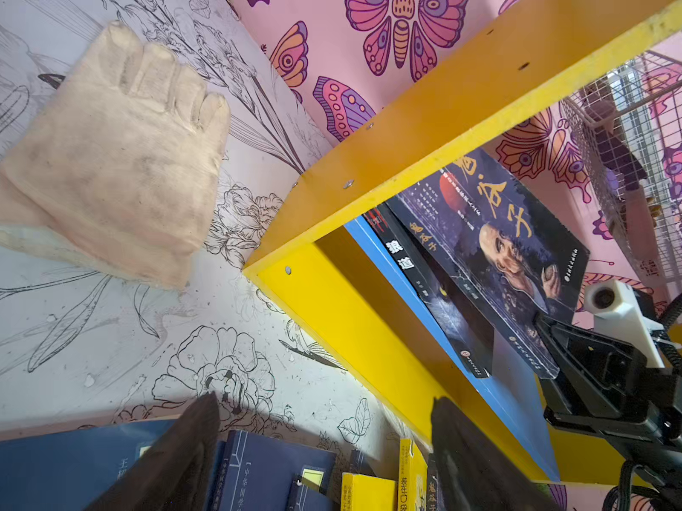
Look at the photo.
**Question:** To line the dark book up horizontally with the loose books in the image, which way should it not slide, left or right?
**Answer:** Right

**Question:** If the beige glove's image x-coordinate (increasing rightward) were mistakenly reported using the dark book's, would the value be too large or too small?
**Answer:** Too large

**Question:** When laying out callouts, which side of the beige glove, right or left, is nearer the gripper?
**Answer:** Right

**Question:** Of the two upright gridlines in a rule-of-thirds overlay, which one, left or right, is more distant from the loose books?
**Answer:** Right

**Question:** To focus on the beige glove instead of the loose books, should a photographer set the lens farther or nearer?
**Answer:** Farther

